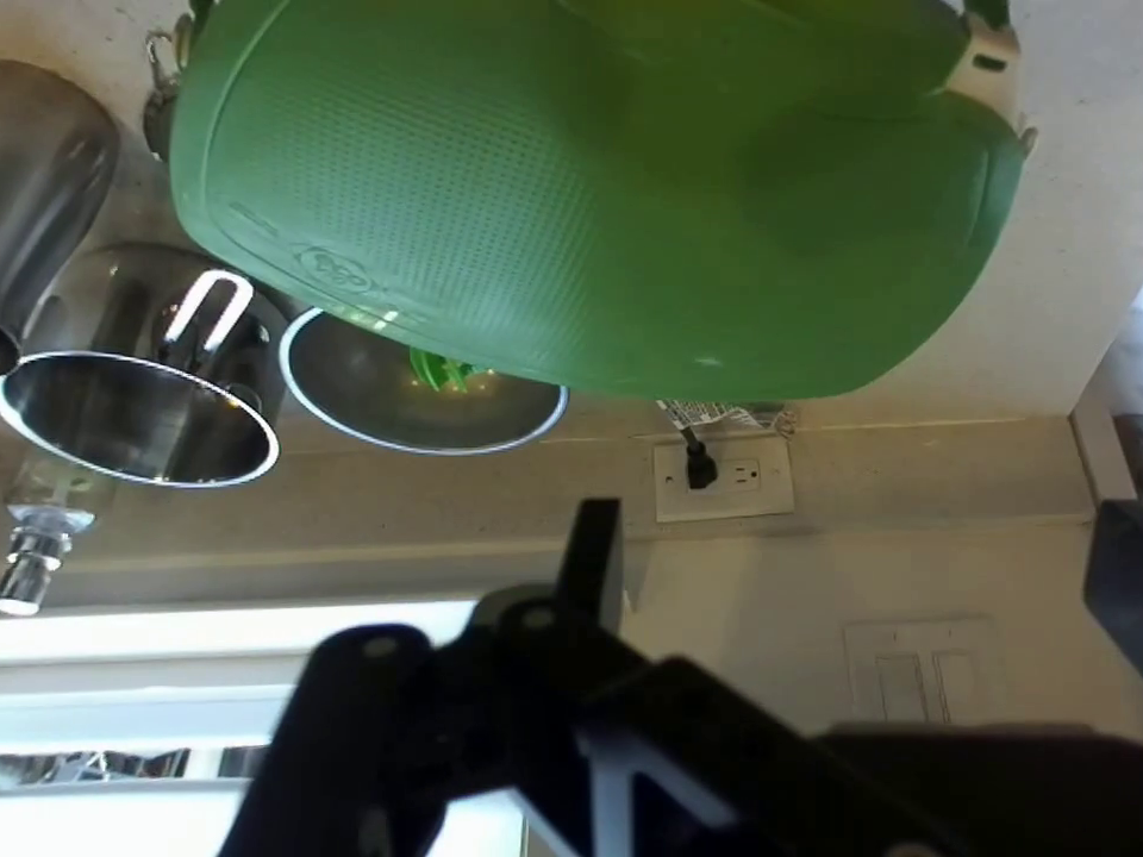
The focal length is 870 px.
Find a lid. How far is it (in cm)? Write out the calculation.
Position in the image: (588, 204)
Edges: (174, 201), (1013, 201)
Span in the image = 1013 - 174 = 839 px
Physical span ~ 26.2 cm
Depth = focal length * physical span / span in the image = 870 * 26.2 / 839 = 27.2 cm
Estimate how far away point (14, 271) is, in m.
0.448
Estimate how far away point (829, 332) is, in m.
0.311
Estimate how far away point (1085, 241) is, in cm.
60.8
